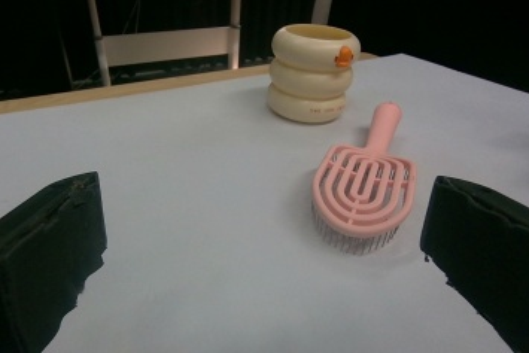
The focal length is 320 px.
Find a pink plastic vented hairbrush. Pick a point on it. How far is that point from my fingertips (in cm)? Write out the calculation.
Where the fingertips would meet: at (260, 195), depth ~ 11.4 cm
Pink plastic vented hairbrush: at (365, 179), depth ~ 26.2 cm
Ahead = object depth - fingertip depth = 26.2 - 11.4 = 14.8 cm
Right of the fingertips ~ 9.8 cm
Down from the fingertips ~ -0.3 cm
Distance = sqrt(ahead**2 + right**2 + down**2) = sqrt(14.8**2 + 9.8**2 + (-0.3)**2) = 17.8 cm
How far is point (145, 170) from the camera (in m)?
0.308
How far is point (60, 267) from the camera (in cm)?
6.8
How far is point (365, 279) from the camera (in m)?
0.220
